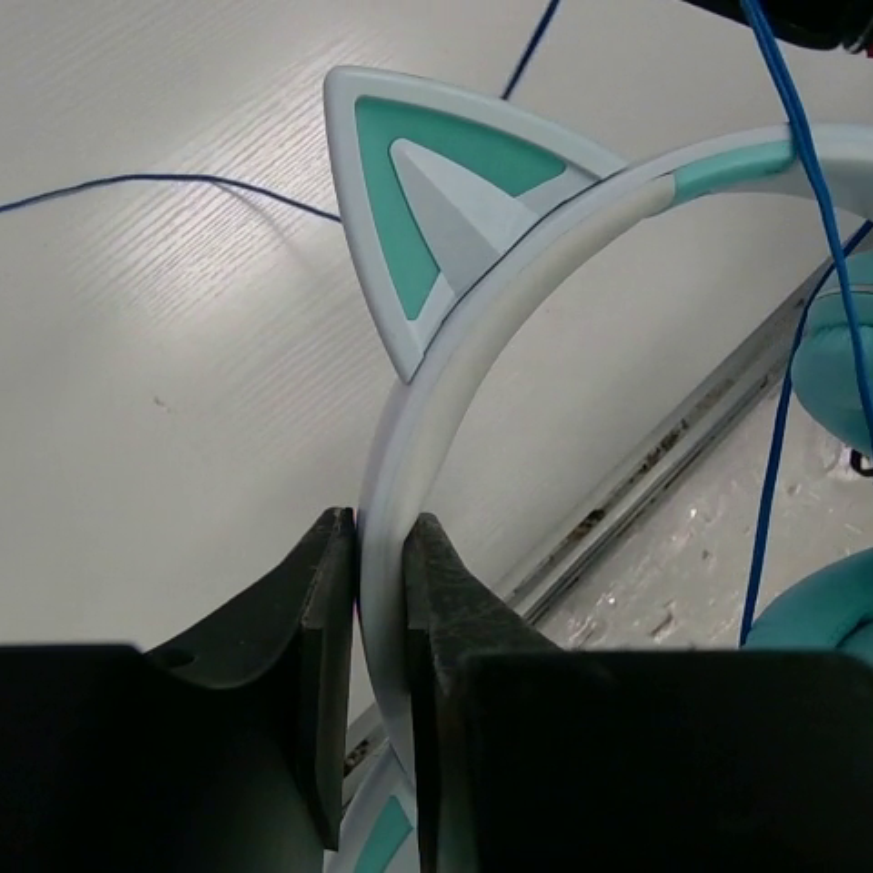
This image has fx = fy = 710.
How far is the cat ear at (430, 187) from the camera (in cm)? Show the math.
Physical size ≈ 4.0 cm
Edge pixels: (326, 83), (500, 257)
Size in the image = √((500 − 326)² + (257 − 83)²) = 246 px
Distance = focal length × physical size ÷ size in the image = 710 × 4.0 ÷ 246 = 11.5 cm
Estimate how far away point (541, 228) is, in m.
0.121
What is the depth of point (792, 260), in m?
0.439
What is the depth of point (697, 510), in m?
0.415
